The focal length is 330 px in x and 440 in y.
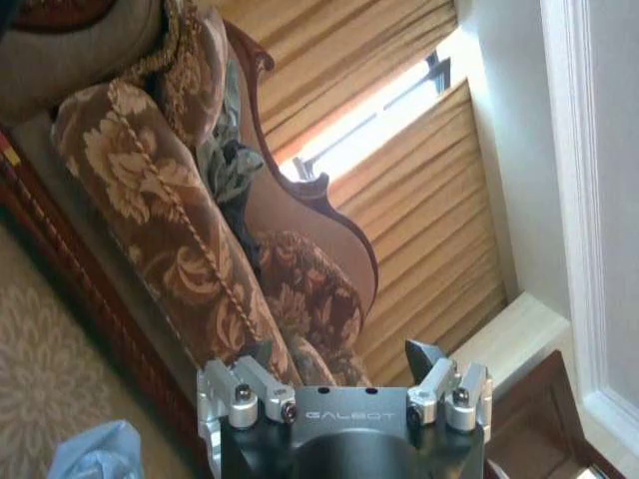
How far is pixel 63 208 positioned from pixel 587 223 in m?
2.90

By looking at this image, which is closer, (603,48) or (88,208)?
(88,208)

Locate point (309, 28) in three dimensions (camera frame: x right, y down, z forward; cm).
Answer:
(-10.5, -109.5, 221.1)

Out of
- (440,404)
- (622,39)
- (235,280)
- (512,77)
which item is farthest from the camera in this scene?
(512,77)

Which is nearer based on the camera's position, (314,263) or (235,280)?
(235,280)

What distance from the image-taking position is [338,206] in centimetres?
263.7

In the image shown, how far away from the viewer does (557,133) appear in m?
2.05

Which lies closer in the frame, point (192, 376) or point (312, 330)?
point (192, 376)

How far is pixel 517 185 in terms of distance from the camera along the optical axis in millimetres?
2618

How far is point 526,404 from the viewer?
236.6cm

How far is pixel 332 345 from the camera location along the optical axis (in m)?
1.87

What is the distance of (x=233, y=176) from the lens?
134.2 centimetres

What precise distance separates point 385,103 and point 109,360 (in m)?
2.36

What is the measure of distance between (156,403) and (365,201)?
2022 mm

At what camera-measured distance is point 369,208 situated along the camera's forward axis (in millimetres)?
2731

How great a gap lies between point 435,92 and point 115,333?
8.847 ft

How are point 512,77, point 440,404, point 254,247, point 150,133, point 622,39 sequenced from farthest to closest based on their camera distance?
point 512,77 → point 622,39 → point 254,247 → point 150,133 → point 440,404

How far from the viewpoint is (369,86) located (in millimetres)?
2430

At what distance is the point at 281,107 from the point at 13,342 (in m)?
1.79

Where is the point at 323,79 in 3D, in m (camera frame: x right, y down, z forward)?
(-0.003, -0.869, 2.305)

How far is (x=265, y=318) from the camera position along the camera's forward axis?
3.462 ft

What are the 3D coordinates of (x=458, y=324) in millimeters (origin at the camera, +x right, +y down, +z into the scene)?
(1367, 627, 3308)

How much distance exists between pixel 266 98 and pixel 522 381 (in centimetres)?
235.3
